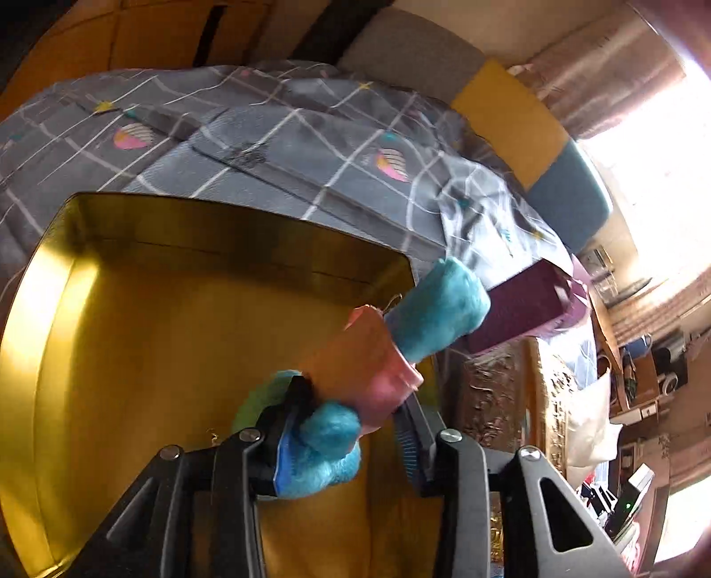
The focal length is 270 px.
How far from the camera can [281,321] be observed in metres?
0.194

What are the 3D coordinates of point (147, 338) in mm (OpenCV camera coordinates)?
(-134, 18, 145)

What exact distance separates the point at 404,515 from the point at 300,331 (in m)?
0.161

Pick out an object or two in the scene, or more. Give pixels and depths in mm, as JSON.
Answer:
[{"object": "tissue box", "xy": [497, 399], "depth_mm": 170}, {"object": "plush toy", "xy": [427, 320], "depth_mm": 88}, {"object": "gold tin tray", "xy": [134, 333], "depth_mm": 142}]

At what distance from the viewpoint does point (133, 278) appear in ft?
0.504

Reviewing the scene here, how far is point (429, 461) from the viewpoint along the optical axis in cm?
7.0

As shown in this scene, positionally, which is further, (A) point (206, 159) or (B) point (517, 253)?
(B) point (517, 253)

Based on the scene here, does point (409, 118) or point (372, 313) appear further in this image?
point (409, 118)

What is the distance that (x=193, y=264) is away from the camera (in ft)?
0.588

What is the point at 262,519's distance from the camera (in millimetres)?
128

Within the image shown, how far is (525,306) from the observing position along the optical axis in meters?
0.221

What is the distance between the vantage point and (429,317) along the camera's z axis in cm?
8.7

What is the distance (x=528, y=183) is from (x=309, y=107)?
0.762m

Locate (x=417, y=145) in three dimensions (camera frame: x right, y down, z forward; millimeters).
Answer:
(112, -271, 380)

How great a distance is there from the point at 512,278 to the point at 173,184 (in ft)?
1.132

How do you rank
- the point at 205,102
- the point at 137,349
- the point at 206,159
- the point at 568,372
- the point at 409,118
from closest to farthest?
the point at 137,349 → the point at 568,372 → the point at 206,159 → the point at 205,102 → the point at 409,118

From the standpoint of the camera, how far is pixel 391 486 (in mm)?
171

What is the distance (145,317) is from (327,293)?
0.142 metres
